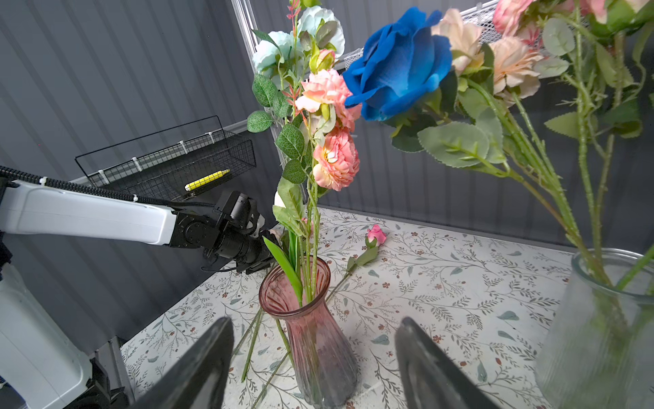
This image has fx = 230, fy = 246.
**Question:** Suppose the picture is drawn on a screen starting at its top row. Which shows up first, the pink vase or the pink rose at x=337, y=156?
**Answer:** the pink rose

**Question:** Scrolling through this picture from its lower end, which of the pink rose at x=337, y=156 or the pink vase do you come across first?
**Answer:** the pink vase

